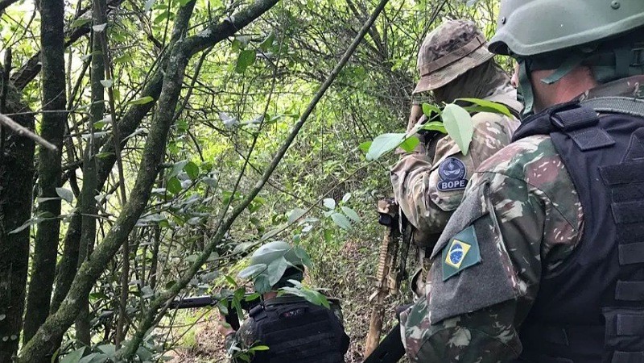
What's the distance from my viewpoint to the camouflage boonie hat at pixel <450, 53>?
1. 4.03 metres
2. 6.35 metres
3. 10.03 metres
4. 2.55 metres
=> 4
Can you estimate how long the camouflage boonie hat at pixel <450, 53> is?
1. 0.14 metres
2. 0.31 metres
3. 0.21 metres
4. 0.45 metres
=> 2
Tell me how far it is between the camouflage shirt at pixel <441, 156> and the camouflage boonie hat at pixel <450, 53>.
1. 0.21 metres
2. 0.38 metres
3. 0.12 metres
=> 2
